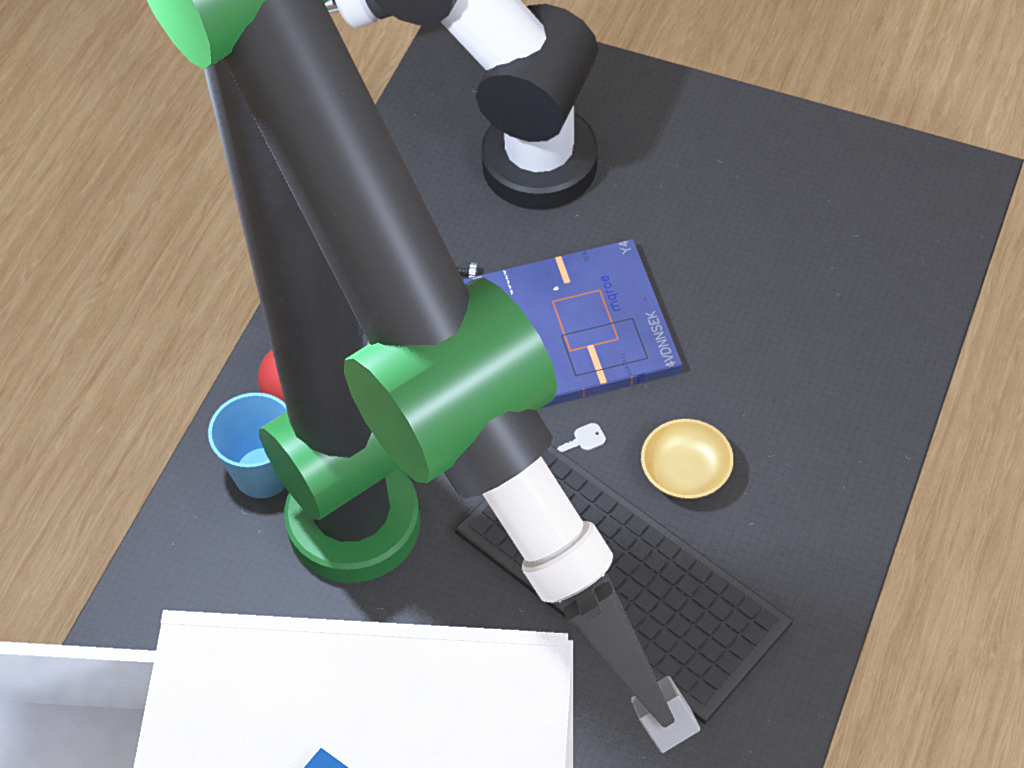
The key at column 585, row 438 — depth?
1.85 m.
So how far away from us is the bowl at column 687, row 458 in this picture?
1.83 m.
The cup at column 245, row 443 is how far from the bowl at column 687, row 458?
0.43 m.
If I'm looking through this camera, how far away is the cup at column 245, row 443?
1.84 m.
distance camera the spot at pixel column 162, row 107
3.12 m.
Checking: how far is the block at column 678, row 712 from the key at column 585, row 438?
0.59 m.
